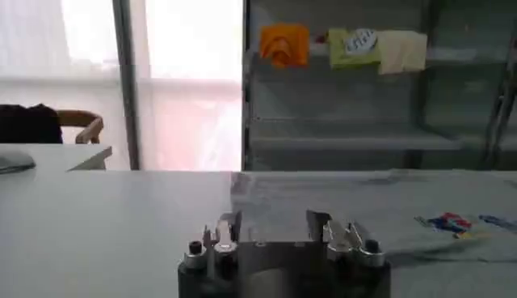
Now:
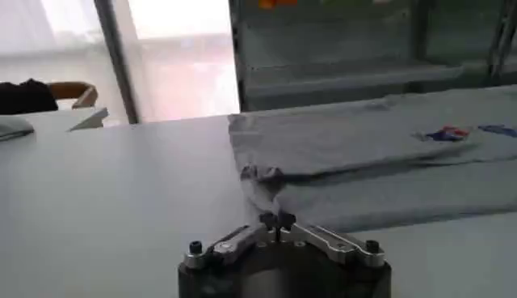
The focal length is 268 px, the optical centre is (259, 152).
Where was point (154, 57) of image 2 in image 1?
[165, 95]
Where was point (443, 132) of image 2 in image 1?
[445, 219]
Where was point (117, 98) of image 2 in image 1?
[122, 130]
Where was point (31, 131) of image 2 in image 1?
[33, 166]
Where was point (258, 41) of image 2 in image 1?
[266, 93]
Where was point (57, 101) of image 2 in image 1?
[63, 128]
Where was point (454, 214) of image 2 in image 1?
out of view
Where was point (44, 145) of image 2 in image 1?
[43, 184]
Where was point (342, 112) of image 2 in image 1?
[345, 183]
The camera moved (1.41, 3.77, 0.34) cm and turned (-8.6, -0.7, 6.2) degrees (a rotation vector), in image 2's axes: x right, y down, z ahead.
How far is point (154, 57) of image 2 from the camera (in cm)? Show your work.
Same point in image 1: (165, 95)
Lens distortion: small
With the camera's turn undone = (165, 95) rotated by (8.6, 0.7, -6.2) degrees = (157, 63)
Disparity in y = 63 - 57 = 6 px, too small to triangulate
Depth by eye ≈ 151.2 cm
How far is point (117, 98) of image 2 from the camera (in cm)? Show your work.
Same point in image 1: (122, 130)
Lens distortion: small
With the camera's turn undone = (122, 130) rotated by (8.6, 0.7, -6.2) degrees = (120, 104)
Disparity in y = 104 - 98 = 6 px, too small to triangulate
Depth by eye ≈ 160.7 cm
